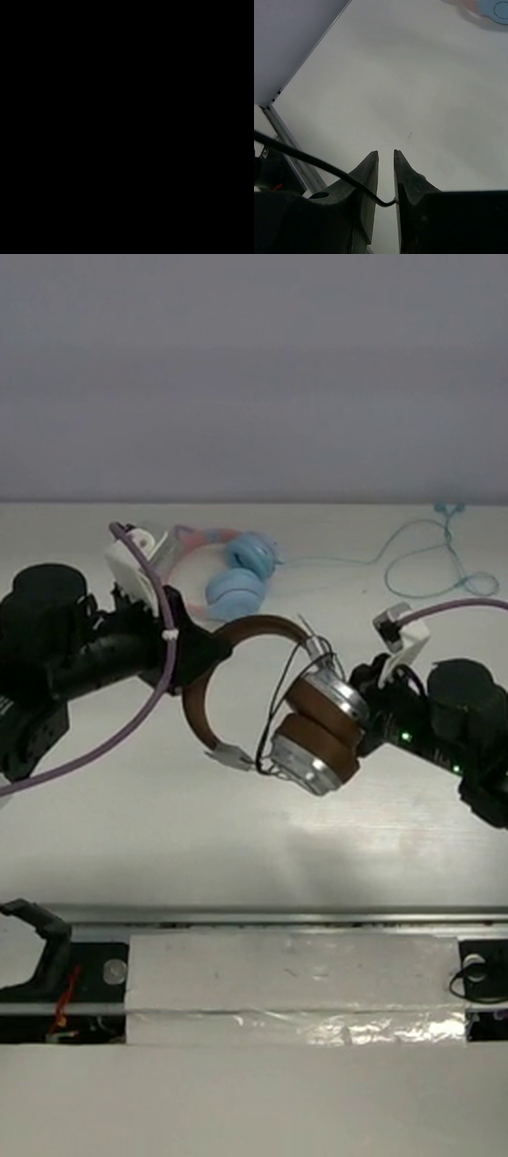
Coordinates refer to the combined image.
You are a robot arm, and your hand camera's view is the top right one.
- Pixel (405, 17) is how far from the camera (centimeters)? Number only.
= 47.4
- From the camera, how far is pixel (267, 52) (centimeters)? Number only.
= 61.8
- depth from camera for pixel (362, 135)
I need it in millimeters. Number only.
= 424
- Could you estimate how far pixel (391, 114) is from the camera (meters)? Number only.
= 0.403
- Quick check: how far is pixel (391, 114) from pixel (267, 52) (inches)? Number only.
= 17.8
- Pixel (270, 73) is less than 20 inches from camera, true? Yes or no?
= no
